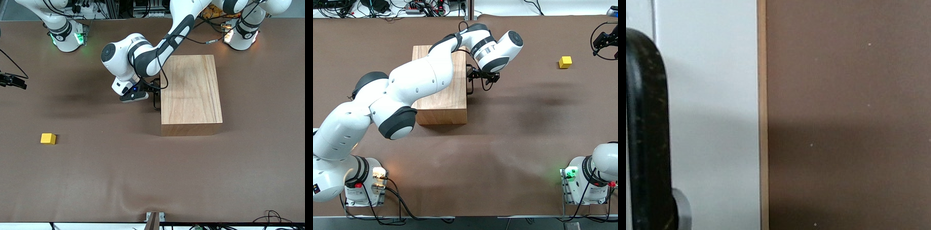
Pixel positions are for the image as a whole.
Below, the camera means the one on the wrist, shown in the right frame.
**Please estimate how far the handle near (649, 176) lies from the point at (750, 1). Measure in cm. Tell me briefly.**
The handle near (649, 176) and the point at (750, 1) are 16 centimeters apart.

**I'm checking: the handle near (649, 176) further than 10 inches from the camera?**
No.

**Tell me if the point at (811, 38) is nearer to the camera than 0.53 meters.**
Yes.

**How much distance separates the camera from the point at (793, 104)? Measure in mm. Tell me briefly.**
Along the camera's viewing axis, the point at (793, 104) is 274 millimeters out.

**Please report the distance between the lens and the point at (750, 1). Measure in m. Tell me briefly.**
The point at (750, 1) is at a depth of 0.26 meters.

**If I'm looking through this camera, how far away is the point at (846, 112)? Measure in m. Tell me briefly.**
The point at (846, 112) lies at roughly 0.26 meters from the camera.

